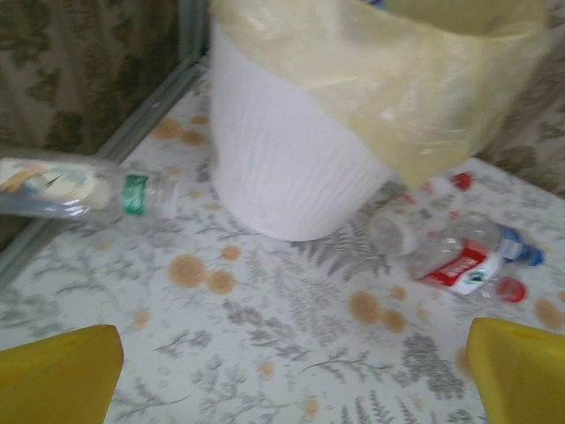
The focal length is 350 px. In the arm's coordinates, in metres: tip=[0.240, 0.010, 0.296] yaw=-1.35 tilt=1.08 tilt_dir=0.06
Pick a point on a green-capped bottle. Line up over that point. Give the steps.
Green-capped bottle: pixel (71, 185)
Going straight down, the gripper lands at: (206, 418)
Offset right in the image: about -0.141 m
Offset up in the image: about 0.161 m
Image right, in the arm's axes = (cos(yaw), sin(yaw)) = (cos(-1.35), sin(-1.35)) = (0.219, -0.976)
Image up, in the arm's axes = (-sin(yaw), cos(yaw)) = (0.976, 0.219)
Move = offset right * image right + offset up * image up = -0.141 * (0.219, -0.976) + 0.161 * (0.976, 0.219) = (0.126, 0.173) m
Goal = tip + move = (0.240, 0.010) + (0.126, 0.173) = (0.366, 0.183) m
Distance to move = sqrt(0.126^2 + 0.173^2) = 0.214 m
Lined up before moving (within 0.02 m)? 0.214 >= 0.02, so no
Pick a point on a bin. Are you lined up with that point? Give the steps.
Bin: pixel (291, 169)
Going straight down, the gripper lands at: (206, 418)
Offset right in the image: about 0.042 m
Offset up in the image: about 0.185 m
Image right, in the arm's axes = (cos(yaw), sin(yaw)) = (cos(-1.35), sin(-1.35)) = (0.219, -0.976)
Image up, in the arm's axes = (-sin(yaw), cos(yaw)) = (0.976, 0.219)
Move = offset right * image right + offset up * image up = 0.042 * (0.219, -0.976) + 0.185 * (0.976, 0.219) = (0.190, 0.000) m
Goal = tip + move = (0.240, 0.010) + (0.190, 0.000) = (0.430, 0.010) m
Distance to move = sqrt(0.190^2 + 0.000^2) = 0.190 m
Lined up (within 0.02 m)? 0.190 >= 0.02, so no
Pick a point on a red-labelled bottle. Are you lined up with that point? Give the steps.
Red-labelled bottle: pixel (463, 263)
Going straight down, the gripper lands at: (206, 418)
Offset right in the image: about 0.285 m
Offset up in the image: about 0.161 m
Image right, in the arm's axes = (cos(yaw), sin(yaw)) = (cos(-1.35), sin(-1.35)) = (0.219, -0.976)
Image up, in the arm's axes = (-sin(yaw), cos(yaw)) = (0.976, 0.219)
Move = offset right * image right + offset up * image up = 0.285 * (0.219, -0.976) + 0.161 * (0.976, 0.219) = (0.220, -0.243) m
Goal = tip + move = (0.240, 0.010) + (0.220, -0.243) = (0.460, -0.233) m
Distance to move = sqrt(0.220^2 + (-0.243)^2) = 0.328 m
Lined up (within 0.02 m)? 0.328 >= 0.02, so no
